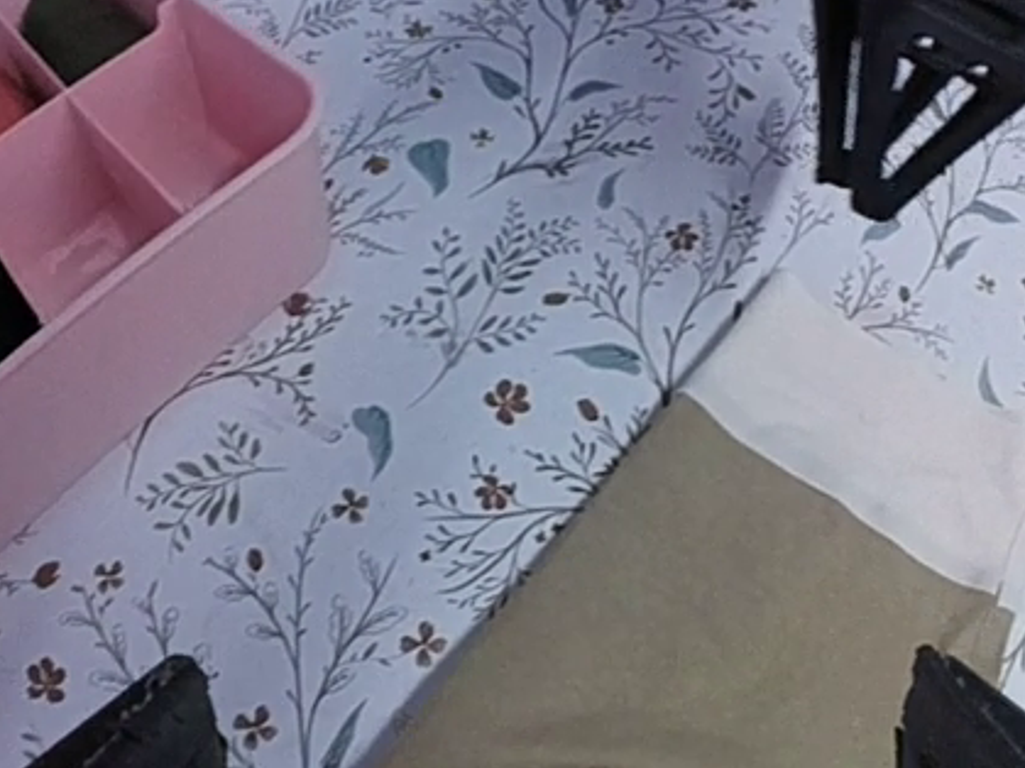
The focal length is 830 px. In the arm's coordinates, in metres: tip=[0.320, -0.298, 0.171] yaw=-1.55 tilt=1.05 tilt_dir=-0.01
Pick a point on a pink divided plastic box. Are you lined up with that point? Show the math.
Pink divided plastic box: at (150, 206)
Going straight down, the gripper lands at: (534, 760)
Error right in the image ≈ -0.148 m
Error up in the image ≈ 0.179 m
Image right, in the arm's axes = (cos(yaw), sin(yaw)) = (cos(-1.55), sin(-1.55)) = (0.021, -1.000)
Image up, in the arm's axes = (-sin(yaw), cos(yaw)) = (1.000, 0.021)
Move = error right × image right + error up × image up = -0.148 × (0.021, -1.000) + 0.179 × (1.000, 0.021) = (0.176, 0.152) m
Target = tip + move = (0.320, -0.298) + (0.176, 0.152) = (0.496, -0.146) m
Length of the move = √(0.176² + 0.152²) = 0.233 m
Lined up (within 0.02 m)? 0.233 ≥ 0.02, so no
